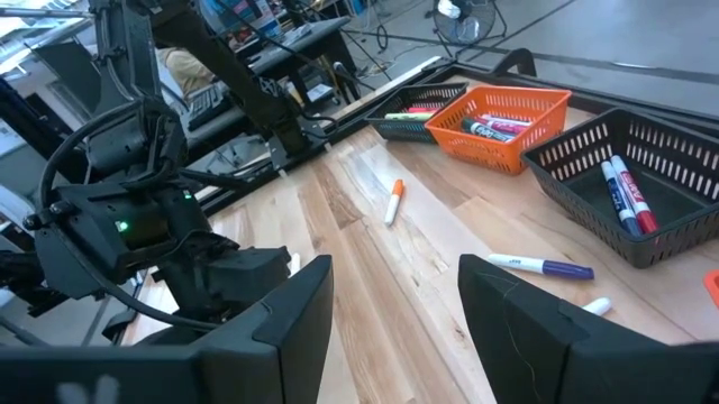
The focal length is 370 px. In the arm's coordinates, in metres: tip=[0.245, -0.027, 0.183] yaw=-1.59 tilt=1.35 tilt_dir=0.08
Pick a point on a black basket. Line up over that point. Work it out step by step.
Black basket: at (670, 155)
Going straight down, the gripper lands: below the image
Offset right in the image ≈ 0.217 m
Offset up in the image ≈ 0.208 m
Image right, in the arm's axes = (cos(yaw), sin(yaw)) = (cos(-1.59), sin(-1.59)) = (-0.019, -1.000)
Image up, in the arm's axes = (-sin(yaw), cos(yaw)) = (1.000, -0.019)
Move = offset right × image right + offset up × image up = 0.217 × (-0.019, -1.000) + 0.208 × (1.000, -0.019) = (0.204, -0.221) m
New position = tip + move = (0.245, -0.027) + (0.204, -0.221) = (0.449, -0.248) m
Distance to move = √(0.204² + (-0.221)²) = 0.301 m
Already lined up (within 0.02 m)? 0.301 ≥ 0.02, so no
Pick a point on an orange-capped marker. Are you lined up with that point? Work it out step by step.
Orange-capped marker: at (398, 190)
Going straight down, the gripper lands: below the image
Offset right in the image ≈ -0.037 m
Offset up in the image ≈ 0.342 m
Image right, in the arm's axes = (cos(yaw), sin(yaw)) = (cos(-1.59), sin(-1.59)) = (-0.019, -1.000)
Image up, in the arm's axes = (-sin(yaw), cos(yaw)) = (1.000, -0.019)
Move = offset right × image right + offset up × image up = -0.037 × (-0.019, -1.000) + 0.342 × (1.000, -0.019) = (0.343, 0.031) m
New position = tip + move = (0.245, -0.027) + (0.343, 0.031) = (0.588, 0.004) m
Distance to move = √(0.343² + 0.031²) = 0.344 m
Lined up (within 0.02 m)? 0.344 ≥ 0.02, so no
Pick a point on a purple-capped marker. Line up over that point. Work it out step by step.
Purple-capped marker: at (545, 267)
Going straight down, the gripper lands: below the image
Offset right in the image ≈ 0.081 m
Offset up in the image ≈ 0.145 m
Image right, in the arm's axes = (cos(yaw), sin(yaw)) = (cos(-1.59), sin(-1.59)) = (-0.019, -1.000)
Image up, in the arm's axes = (-sin(yaw), cos(yaw)) = (1.000, -0.019)
Move = offset right × image right + offset up × image up = 0.081 × (-0.019, -1.000) + 0.145 × (1.000, -0.019) = (0.143, -0.084) m
New position = tip + move = (0.245, -0.027) + (0.143, -0.084) = (0.388, -0.111) m
Distance to move = √(0.143² + (-0.084)²) = 0.166 m
Already lined up (within 0.02 m)? 0.166 ≥ 0.02, so no
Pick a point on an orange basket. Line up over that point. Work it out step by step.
Orange basket: at (535, 106)
Going straight down, the gripper lands: below the image
Offset right in the image ≈ 0.164 m
Offset up in the image ≈ 0.371 m
Image right, in the arm's axes = (cos(yaw), sin(yaw)) = (cos(-1.59), sin(-1.59)) = (-0.019, -1.000)
Image up, in the arm's axes = (-sin(yaw), cos(yaw)) = (1.000, -0.019)
Move = offset right × image right + offset up × image up = 0.164 × (-0.019, -1.000) + 0.371 × (1.000, -0.019) = (0.368, -0.171) m
New position = tip + move = (0.245, -0.027) + (0.368, -0.171) = (0.613, -0.198) m
Distance to move = √(0.368² + (-0.171)²) = 0.406 m
Already lined up (within 0.02 m)? 0.406 ≥ 0.02, so no
